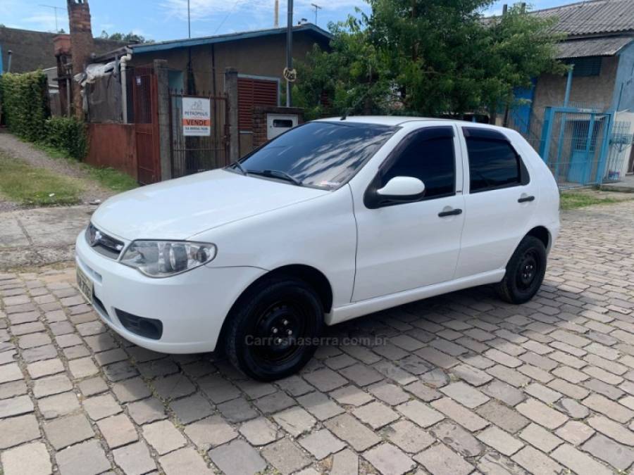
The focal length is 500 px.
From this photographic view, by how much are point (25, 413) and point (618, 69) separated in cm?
1830

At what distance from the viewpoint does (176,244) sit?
288 centimetres

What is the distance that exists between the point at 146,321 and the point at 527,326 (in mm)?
3262

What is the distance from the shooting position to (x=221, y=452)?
2.66m

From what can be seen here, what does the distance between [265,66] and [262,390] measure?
11.9m

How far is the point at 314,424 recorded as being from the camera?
2936 mm

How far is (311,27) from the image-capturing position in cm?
1405

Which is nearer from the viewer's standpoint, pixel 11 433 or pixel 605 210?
pixel 11 433

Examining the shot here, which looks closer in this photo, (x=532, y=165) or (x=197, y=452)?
(x=197, y=452)

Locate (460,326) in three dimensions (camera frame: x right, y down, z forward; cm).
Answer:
(126, 78, 443)

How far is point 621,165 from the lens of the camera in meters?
17.6

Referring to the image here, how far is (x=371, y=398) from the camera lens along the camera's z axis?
127 inches

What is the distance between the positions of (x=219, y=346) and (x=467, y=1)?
871cm

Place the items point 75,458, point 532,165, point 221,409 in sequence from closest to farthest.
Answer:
point 75,458, point 221,409, point 532,165

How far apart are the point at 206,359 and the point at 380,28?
26.5 feet

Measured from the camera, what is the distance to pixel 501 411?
10.3 feet

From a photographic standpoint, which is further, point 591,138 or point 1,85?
point 1,85

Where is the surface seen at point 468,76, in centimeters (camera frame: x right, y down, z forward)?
(293, -311, 972)

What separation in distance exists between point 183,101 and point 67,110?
7.06 metres

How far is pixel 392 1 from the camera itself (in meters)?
9.32

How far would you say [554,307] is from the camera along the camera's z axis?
16.3 feet

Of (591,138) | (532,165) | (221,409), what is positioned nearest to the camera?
(221,409)

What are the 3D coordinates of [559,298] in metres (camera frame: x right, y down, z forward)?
(2.53, 0.64, 5.25)
